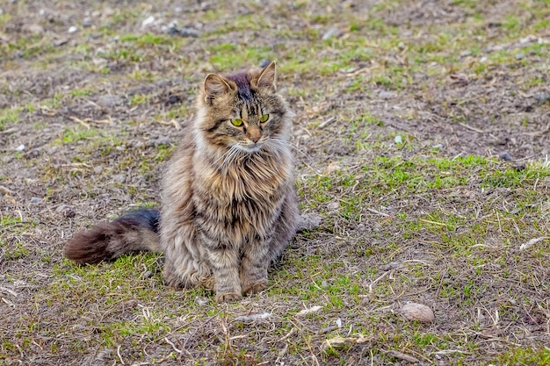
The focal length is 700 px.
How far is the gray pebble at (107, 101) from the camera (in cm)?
772.3
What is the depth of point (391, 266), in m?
4.855
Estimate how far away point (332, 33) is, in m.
9.219
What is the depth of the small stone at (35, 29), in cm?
970.3
